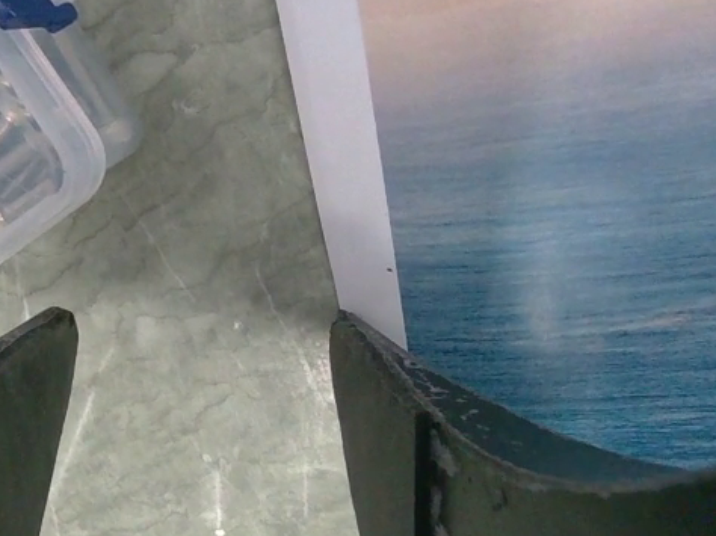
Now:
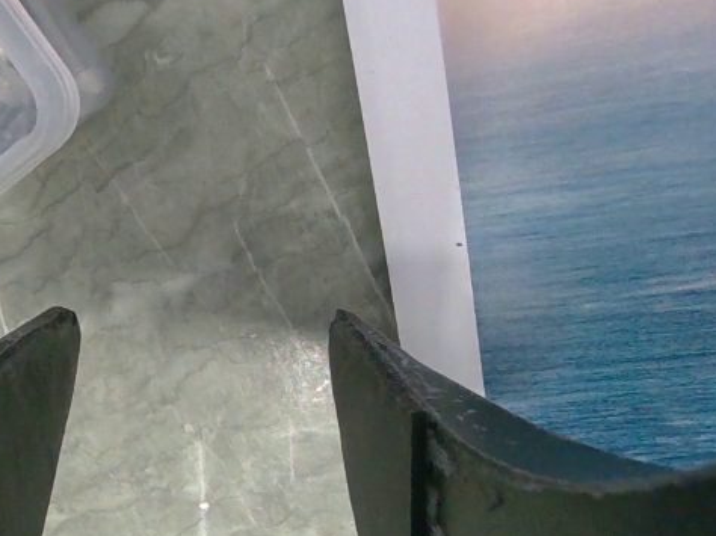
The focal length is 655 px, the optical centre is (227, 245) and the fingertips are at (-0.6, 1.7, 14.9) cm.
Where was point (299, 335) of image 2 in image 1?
[316, 377]
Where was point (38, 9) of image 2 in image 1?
[72, 63]
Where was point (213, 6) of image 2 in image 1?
[240, 61]
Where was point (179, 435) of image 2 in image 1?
[197, 464]
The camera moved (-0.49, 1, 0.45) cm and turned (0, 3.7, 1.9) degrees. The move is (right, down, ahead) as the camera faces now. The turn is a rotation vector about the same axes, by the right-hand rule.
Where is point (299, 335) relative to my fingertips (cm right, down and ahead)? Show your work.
Match in image 1: (316, 377)
Lens distortion: small
Without the rotation = (316, 377) rotated by (0, -3.7, -1.9) degrees = (278, 374)
Parallax in y = 374 − 335 = 39 px
Pixels from centre = 374 − 245 = 129 px
Depth = (focal length × move down − pixels from centre × move ahead) / parallax = (655 × 1 − 129 × 0.45) / 39 = (655 − 58.05) / 39 = 596.95 / 39 = 15.3 cm
Right of the camera = (x − centre x) × depth / focal length = (299 − 227) × 15.3 / 655 = 1.7 cm
Down from the camera = (y − centre y) × depth / focal length = (335 − 245) × 15.3 / 655 = 2.1 cm
From the fingertips = (right, down, depth) − fingertips = (1.7, 2.1, 15.3) − (-0.6, 1.7, 14.9) = (2.3, 0.4, 0.4) cm
Would closing now pinch that exact spot? maybe
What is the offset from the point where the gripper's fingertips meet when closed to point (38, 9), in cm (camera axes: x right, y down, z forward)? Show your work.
Match in image 1: (72, 63)
Lens distortion: small
Without the rotation = (72, 63) rotated by (0, -3.7, -1.9) degrees = (20, 66)
Parallax in y = 66 − 9 = 57 px
Pixels from centre = 66 − 245 = -179 px
Depth = (focal length × move down − pixels from centre × move ahead) / parallax = (655 × 1 − (-179) × 0.45) / 57 = (655 − (-80.55)) / 57 = 735.55 / 57 = 12.9 cm
Right of the camera = (x − centre x) × depth / focal length = (38 − 227) × 12.9 / 655 = -3.7 cm
Down from the camera = (y − centre y) × depth / focal length = (9 − 245) × 12.9 / 655 = -4.6 cm
From the fingertips = (right, down, depth) − fingertips = (-3.7, -4.6, 12.9) − (-0.6, 1.7, 14.9) = (-3.1, -6.3, -2.0) cm
Would closing now pinch that exact spot? no
